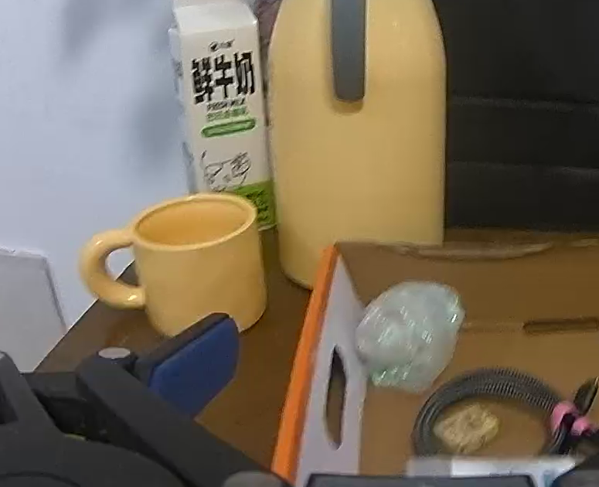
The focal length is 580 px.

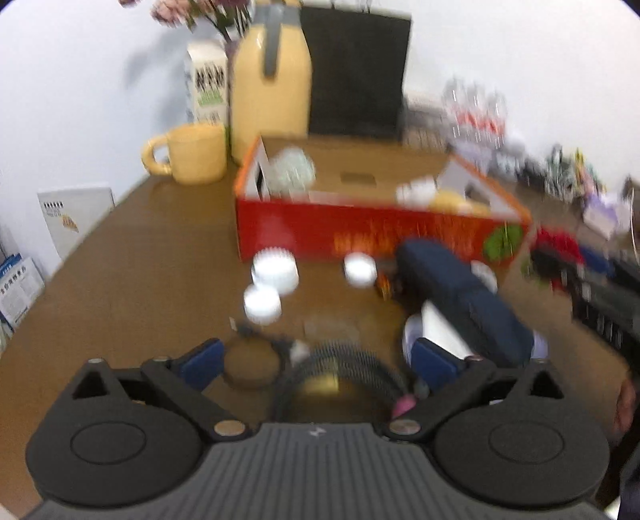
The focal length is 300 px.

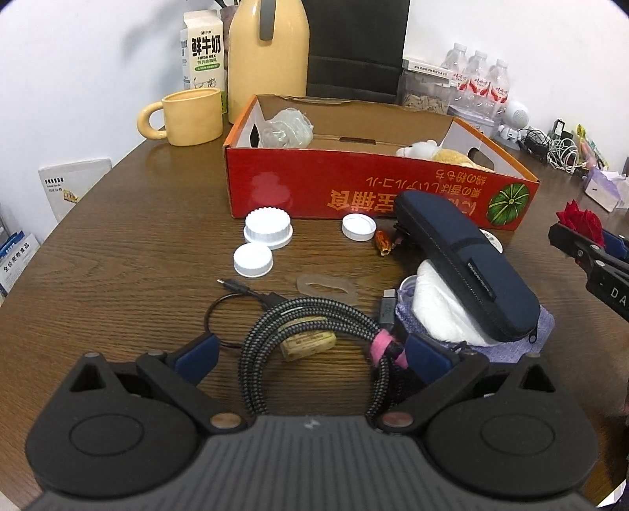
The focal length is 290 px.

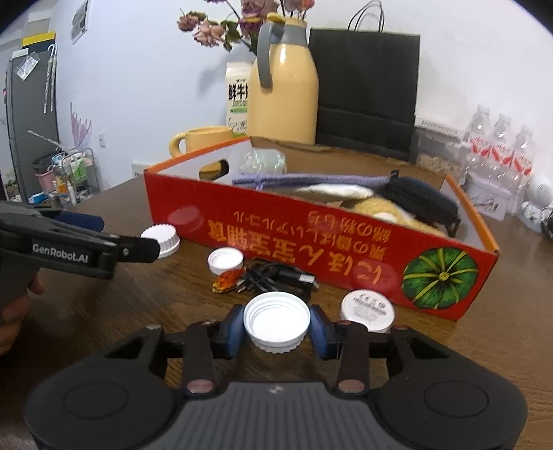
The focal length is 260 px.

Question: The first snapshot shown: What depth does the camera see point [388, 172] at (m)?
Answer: approx. 0.405 meters

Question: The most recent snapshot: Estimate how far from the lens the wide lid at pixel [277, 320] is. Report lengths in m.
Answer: approx. 0.131 meters

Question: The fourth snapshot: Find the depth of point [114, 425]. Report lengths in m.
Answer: approx. 0.036 meters

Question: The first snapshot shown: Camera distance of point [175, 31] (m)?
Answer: approx. 0.481 meters

